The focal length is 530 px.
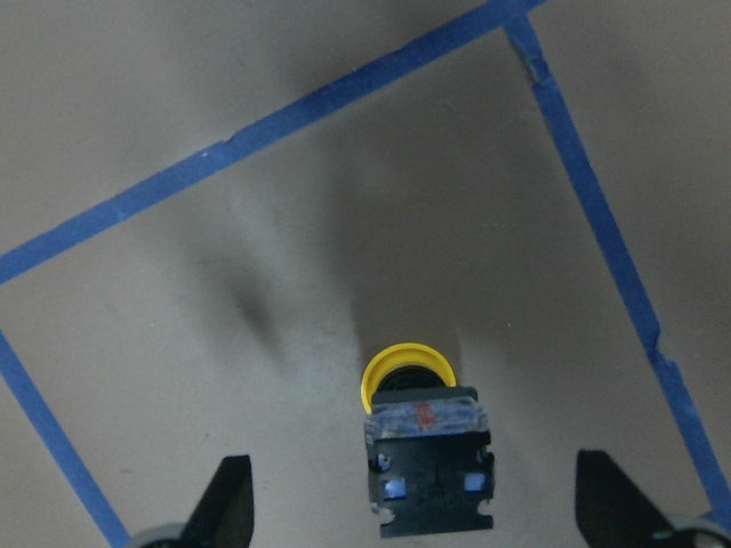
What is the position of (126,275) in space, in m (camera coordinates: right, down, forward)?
(-0.097, 0.000, 0.213)

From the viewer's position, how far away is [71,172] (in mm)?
206

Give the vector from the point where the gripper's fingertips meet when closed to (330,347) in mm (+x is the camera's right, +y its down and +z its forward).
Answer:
(-28, -28, 59)

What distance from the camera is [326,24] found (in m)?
0.201

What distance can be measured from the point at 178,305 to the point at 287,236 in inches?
2.06

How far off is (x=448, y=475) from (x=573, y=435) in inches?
4.12

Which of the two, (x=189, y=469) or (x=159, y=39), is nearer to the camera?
(x=159, y=39)

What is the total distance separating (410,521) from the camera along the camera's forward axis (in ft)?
0.490

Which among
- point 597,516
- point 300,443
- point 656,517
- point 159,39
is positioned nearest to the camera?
point 656,517

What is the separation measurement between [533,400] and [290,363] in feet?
0.342

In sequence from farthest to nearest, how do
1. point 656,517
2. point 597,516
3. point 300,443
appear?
1. point 300,443
2. point 597,516
3. point 656,517

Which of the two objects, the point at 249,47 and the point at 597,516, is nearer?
the point at 597,516

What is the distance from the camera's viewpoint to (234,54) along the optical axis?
0.662 ft

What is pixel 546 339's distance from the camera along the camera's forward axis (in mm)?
222

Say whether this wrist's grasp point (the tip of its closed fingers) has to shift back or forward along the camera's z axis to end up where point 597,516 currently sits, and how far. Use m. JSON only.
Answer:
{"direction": "back", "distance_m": 0.029}

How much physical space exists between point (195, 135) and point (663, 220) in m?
0.190

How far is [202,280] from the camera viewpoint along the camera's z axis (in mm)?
214

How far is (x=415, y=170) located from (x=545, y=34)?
0.072 metres

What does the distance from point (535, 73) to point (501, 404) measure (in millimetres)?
135

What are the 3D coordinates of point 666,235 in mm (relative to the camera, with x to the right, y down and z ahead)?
(122, -17, 217)

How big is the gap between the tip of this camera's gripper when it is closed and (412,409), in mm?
17

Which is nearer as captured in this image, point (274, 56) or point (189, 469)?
point (274, 56)

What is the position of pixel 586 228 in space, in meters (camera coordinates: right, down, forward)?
(0.089, -0.019, 0.215)

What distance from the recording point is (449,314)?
0.219m

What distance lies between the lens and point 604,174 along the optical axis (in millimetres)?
212

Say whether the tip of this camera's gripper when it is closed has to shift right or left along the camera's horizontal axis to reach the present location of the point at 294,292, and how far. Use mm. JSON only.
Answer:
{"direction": "left", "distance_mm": 43}

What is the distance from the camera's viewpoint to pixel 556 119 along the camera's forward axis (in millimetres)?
209
